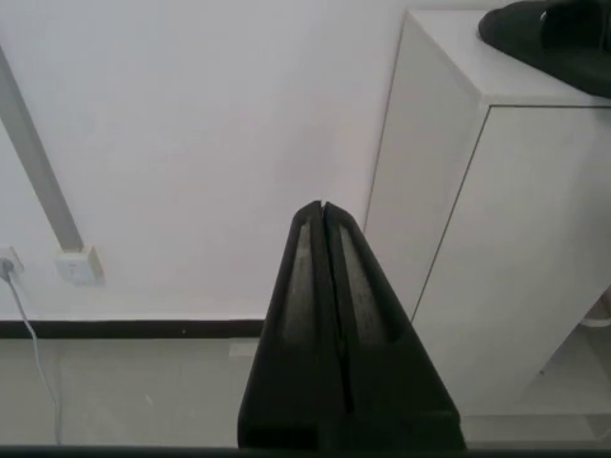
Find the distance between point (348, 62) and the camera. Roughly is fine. 21 inches
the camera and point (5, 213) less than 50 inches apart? Yes
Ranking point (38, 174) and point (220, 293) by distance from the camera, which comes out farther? Point (220, 293)
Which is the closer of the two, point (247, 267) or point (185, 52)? Point (185, 52)
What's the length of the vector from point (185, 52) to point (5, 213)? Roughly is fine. 15 inches
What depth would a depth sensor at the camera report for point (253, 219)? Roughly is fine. 26 inches
